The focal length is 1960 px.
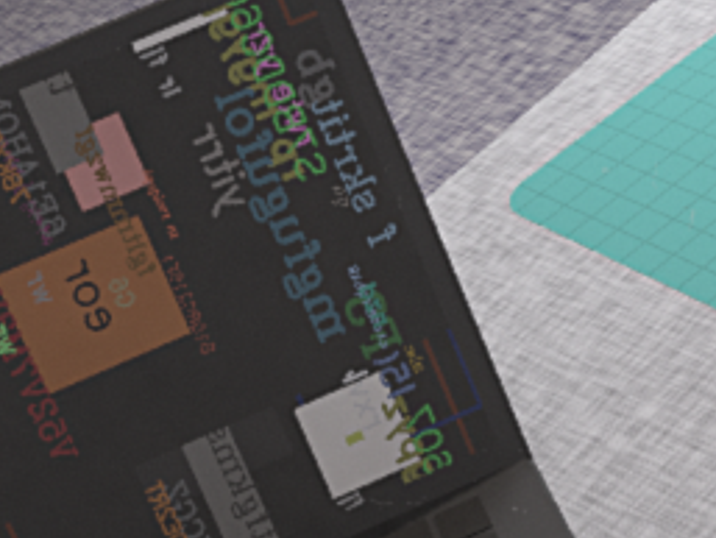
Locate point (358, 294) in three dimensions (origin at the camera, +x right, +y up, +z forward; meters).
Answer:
(0.000, -0.008, 0.647)

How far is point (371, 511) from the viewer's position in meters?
0.66

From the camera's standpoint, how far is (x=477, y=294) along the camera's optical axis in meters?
0.76

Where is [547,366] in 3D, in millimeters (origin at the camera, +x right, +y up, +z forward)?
(69, -36, 716)

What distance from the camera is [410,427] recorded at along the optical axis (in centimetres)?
65.8

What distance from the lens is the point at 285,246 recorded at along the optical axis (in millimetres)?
642

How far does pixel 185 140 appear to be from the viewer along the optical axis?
2.073 feet

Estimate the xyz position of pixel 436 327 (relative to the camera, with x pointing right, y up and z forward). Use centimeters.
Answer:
(2.6, -1.9, 65.2)

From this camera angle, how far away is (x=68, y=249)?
0.64 meters

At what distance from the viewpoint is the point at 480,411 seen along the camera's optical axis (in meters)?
0.66

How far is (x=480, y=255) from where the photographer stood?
30.80 inches

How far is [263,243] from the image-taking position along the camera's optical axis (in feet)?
2.10
